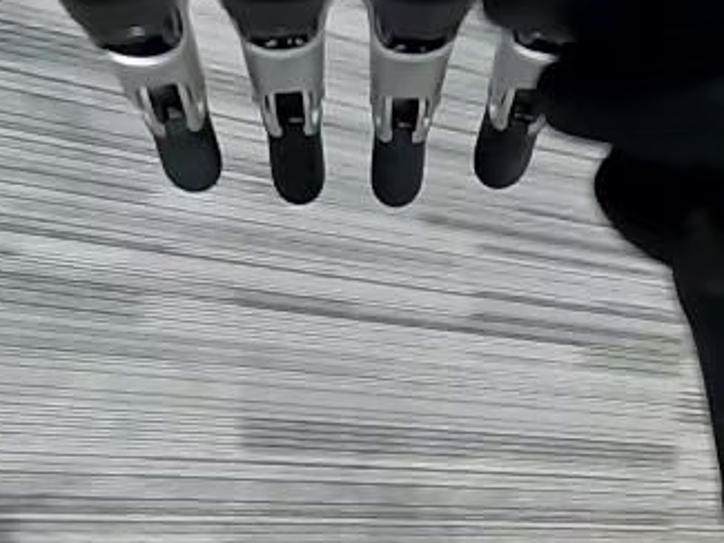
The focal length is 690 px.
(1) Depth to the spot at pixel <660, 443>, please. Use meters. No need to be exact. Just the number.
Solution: 0.75
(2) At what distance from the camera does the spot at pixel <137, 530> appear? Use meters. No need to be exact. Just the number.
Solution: 0.57
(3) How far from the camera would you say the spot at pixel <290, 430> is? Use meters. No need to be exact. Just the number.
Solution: 0.62
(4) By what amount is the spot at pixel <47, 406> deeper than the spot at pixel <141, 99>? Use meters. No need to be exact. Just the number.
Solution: 0.42
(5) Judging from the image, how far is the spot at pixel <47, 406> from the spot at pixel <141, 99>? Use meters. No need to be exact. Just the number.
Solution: 0.49
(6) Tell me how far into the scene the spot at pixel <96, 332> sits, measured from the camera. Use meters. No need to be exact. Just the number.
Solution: 0.59
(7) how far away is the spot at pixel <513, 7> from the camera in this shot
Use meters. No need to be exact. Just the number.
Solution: 0.07
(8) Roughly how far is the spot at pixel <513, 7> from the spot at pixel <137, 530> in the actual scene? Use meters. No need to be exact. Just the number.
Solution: 0.59
